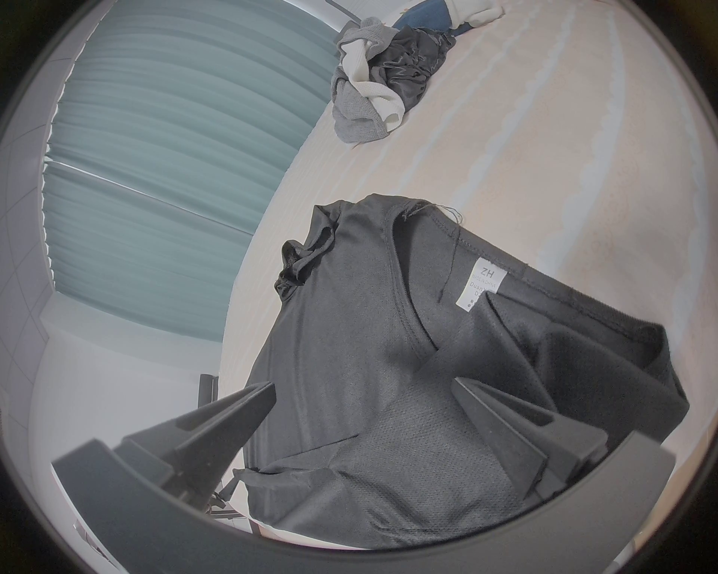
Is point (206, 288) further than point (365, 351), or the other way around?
point (206, 288)

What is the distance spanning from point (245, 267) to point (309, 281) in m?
0.920

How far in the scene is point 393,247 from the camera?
144 millimetres

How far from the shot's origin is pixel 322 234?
0.792 feet

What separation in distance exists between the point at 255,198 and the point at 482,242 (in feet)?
5.451

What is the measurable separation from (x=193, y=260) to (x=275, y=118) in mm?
1357

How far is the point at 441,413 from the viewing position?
0.089 meters

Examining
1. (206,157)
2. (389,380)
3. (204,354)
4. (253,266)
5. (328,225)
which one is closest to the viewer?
(389,380)

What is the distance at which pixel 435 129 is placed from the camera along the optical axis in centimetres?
16.5

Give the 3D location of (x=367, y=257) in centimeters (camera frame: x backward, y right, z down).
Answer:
(-18.5, 0.8, -2.9)

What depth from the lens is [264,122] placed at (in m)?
1.002

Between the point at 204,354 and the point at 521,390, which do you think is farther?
the point at 204,354

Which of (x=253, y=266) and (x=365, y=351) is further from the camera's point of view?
(x=253, y=266)

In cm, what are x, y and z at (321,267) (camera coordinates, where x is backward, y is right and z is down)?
(-25.0, -4.8, -2.6)

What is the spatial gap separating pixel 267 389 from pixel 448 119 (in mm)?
278

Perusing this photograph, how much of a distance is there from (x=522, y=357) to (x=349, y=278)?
0.159m

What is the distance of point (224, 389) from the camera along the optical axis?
695 millimetres

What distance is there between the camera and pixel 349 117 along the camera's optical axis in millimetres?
243

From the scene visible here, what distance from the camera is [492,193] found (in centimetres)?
10.9

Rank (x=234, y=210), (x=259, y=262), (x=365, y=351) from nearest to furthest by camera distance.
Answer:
1. (x=365, y=351)
2. (x=259, y=262)
3. (x=234, y=210)

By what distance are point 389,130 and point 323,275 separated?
229 millimetres

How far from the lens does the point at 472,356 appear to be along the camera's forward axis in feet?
0.294

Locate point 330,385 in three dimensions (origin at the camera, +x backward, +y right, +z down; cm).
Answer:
(-17.7, -2.8, 9.6)
